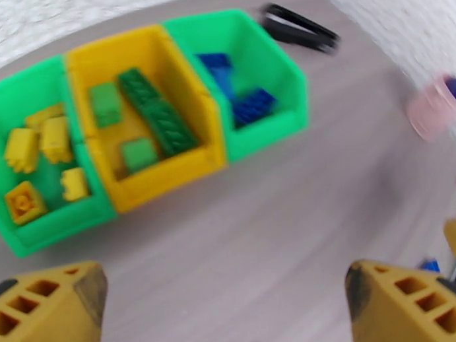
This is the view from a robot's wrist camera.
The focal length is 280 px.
in this photo, which way does the yellow bin @ (146, 49) have to slide to end up at the yellow lego @ (22, 153): right or left?
[a] left [b] right
Answer: a
is the yellow lego @ (22, 153) left or right of the short green brick @ (138, 153) in this picture?
[a] left [b] right
Answer: a
The short green brick @ (138, 153) doesn't move. Which way, right or left, does the yellow brick @ (55, 148) need to travel in the image to reach it?
[a] left [b] right
Answer: b
Is 14 inches forward too far, in the sense that the gripper's fingertips would go past the yellow brick @ (55, 148)?
[a] No [b] Yes
Answer: b
